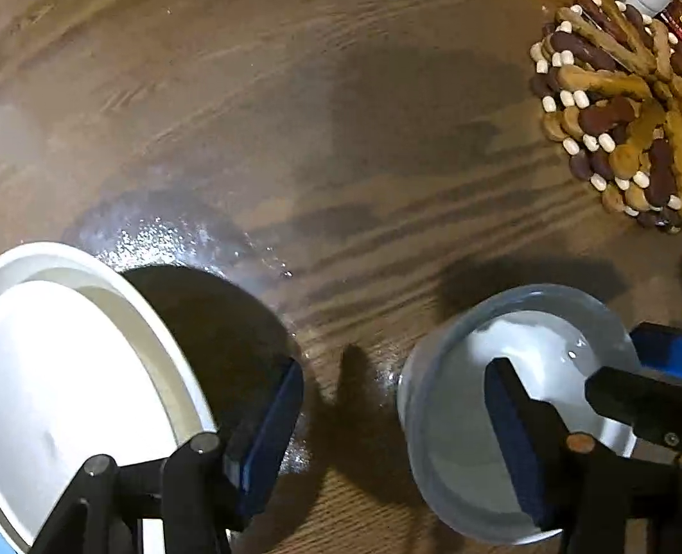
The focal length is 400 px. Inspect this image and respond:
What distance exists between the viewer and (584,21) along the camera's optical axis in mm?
160

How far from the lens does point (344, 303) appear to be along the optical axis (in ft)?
0.542

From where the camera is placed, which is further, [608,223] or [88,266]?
[608,223]

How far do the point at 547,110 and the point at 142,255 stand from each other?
0.215 metres

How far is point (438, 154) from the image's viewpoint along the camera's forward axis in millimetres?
175

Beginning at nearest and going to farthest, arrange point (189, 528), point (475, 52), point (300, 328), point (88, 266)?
1. point (189, 528)
2. point (88, 266)
3. point (300, 328)
4. point (475, 52)

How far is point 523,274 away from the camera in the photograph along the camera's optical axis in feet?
0.552

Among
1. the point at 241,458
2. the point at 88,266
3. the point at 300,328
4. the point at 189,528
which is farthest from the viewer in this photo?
the point at 300,328

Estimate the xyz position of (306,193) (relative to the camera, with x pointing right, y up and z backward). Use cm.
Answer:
(-1.6, 3.6, -17.1)

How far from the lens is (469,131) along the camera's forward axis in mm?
177

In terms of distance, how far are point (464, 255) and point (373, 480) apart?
0.355 ft

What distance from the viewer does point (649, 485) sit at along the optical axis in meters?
0.054

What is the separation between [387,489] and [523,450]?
96mm

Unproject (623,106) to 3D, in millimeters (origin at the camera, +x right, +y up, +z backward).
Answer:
(144, 90, -153)

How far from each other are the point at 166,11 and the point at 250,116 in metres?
0.107

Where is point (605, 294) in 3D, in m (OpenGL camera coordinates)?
(0.133, -0.010, -0.168)

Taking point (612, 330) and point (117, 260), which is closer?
point (612, 330)

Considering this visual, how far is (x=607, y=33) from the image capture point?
6.27 inches

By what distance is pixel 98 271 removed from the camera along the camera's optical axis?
10.7 centimetres

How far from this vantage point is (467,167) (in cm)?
17.4

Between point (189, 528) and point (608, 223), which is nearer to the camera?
point (189, 528)

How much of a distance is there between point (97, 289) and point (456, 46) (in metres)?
0.206

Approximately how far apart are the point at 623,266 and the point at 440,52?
15.3cm
